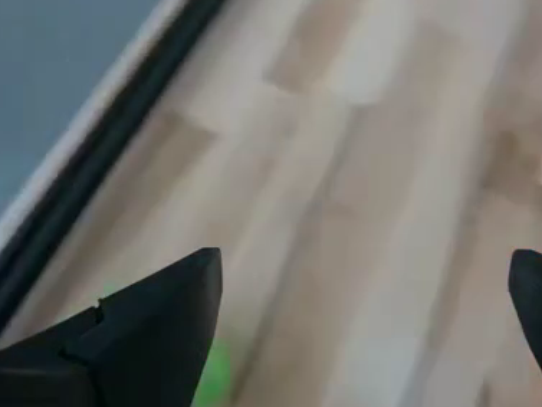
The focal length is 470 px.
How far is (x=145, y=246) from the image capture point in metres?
0.300

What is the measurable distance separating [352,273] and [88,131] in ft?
0.634

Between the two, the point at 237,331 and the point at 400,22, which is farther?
the point at 400,22

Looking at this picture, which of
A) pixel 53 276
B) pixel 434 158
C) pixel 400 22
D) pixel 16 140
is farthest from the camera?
pixel 16 140

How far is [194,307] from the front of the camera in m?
0.091

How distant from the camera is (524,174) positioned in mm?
316

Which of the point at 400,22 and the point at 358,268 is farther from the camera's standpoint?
the point at 400,22

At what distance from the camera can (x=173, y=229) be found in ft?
0.997

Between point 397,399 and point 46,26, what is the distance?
4.610 ft

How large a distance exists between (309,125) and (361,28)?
97 mm

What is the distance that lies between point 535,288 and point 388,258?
0.689 ft

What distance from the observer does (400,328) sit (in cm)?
28.5

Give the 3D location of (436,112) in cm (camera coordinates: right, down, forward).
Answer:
(12.3, -6.7, 33.1)

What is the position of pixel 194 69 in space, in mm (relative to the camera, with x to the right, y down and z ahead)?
(-54, -96, 340)

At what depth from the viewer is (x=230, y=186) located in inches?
12.32

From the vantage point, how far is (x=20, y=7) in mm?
1358

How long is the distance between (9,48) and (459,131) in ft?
4.413

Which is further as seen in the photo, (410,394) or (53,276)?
(53,276)

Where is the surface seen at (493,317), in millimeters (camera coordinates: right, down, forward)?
(143, 73, 286)

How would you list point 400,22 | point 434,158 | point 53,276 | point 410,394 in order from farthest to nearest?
point 400,22 > point 434,158 > point 53,276 > point 410,394

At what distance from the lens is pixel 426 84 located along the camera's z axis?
1.111 ft

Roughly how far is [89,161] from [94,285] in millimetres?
78

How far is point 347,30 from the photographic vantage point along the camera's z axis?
13.87 inches
